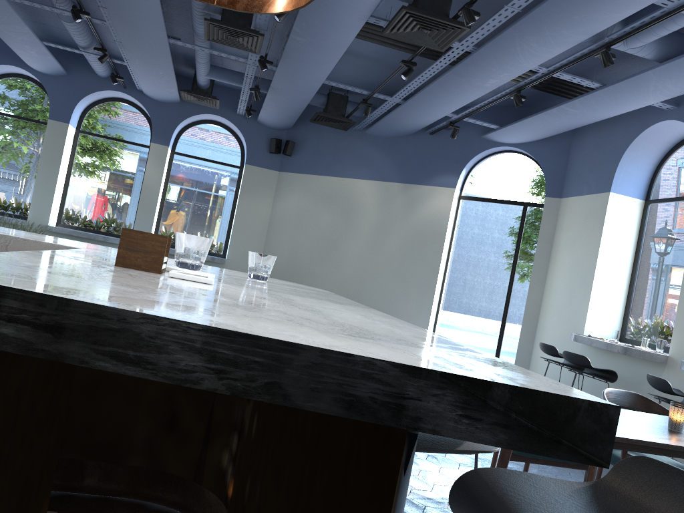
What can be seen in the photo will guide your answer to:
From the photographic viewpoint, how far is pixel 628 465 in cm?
123

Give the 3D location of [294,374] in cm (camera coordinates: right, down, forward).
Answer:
(-8, 19, 96)

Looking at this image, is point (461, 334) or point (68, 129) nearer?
point (461, 334)

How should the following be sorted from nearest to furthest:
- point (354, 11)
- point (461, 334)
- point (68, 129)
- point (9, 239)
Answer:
point (9, 239) < point (354, 11) < point (461, 334) < point (68, 129)

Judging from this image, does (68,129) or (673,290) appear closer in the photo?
(673,290)

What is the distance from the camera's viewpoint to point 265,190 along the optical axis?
33.9 ft

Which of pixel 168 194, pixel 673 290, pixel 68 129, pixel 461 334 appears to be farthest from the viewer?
pixel 168 194

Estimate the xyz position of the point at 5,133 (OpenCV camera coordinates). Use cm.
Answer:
(-561, -204, 988)

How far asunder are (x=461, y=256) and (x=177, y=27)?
5.00 metres

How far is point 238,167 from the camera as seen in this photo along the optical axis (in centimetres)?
1070

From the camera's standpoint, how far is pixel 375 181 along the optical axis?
30.6 ft

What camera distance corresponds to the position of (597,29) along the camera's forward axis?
4.61 m

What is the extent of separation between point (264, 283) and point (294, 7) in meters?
1.15

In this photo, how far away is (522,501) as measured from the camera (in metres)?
1.10

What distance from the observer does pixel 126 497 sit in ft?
8.78

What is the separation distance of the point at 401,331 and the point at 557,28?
167 inches

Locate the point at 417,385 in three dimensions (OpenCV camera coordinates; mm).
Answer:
(139, 236, 1085)

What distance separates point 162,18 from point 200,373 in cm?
631

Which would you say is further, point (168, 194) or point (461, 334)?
point (168, 194)

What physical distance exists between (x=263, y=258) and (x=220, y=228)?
28.5 ft

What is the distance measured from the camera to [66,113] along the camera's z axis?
9.62 meters

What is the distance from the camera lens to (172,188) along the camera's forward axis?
10.5 meters

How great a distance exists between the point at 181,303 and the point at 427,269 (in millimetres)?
7895
